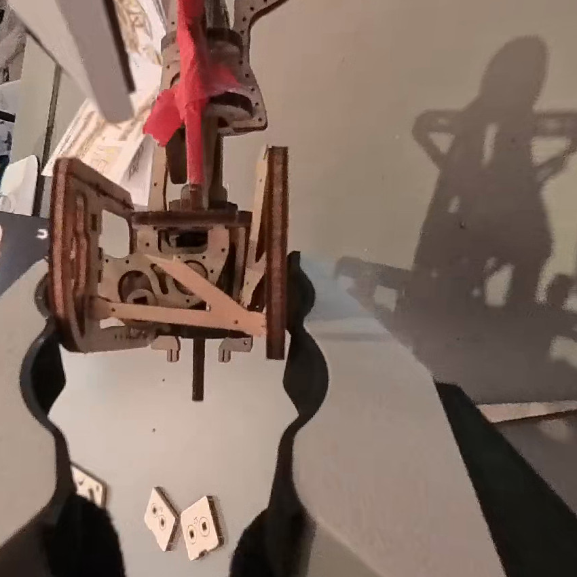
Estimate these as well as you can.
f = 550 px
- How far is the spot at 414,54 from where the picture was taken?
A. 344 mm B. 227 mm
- B
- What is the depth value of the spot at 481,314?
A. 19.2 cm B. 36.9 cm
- A
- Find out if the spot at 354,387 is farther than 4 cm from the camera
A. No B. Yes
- B
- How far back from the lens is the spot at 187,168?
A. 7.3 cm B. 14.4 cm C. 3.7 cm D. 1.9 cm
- B
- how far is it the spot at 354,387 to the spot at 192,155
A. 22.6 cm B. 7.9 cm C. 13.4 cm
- B
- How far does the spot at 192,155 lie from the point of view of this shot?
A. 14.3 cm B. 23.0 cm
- A
